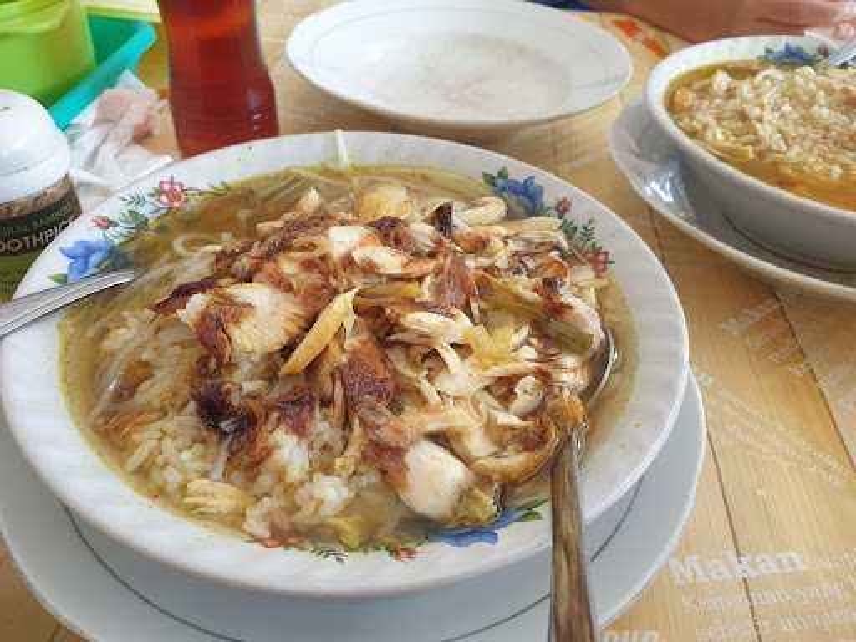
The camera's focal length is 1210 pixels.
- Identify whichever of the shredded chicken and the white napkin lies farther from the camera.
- the white napkin
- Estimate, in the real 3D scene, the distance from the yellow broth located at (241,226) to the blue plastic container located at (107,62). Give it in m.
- about 0.151 meters
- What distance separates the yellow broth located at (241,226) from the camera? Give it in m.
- about 0.430 meters
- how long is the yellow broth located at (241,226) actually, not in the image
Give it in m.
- about 0.190 meters
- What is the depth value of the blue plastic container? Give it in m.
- about 0.534 meters
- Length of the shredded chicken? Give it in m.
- about 0.148 meters
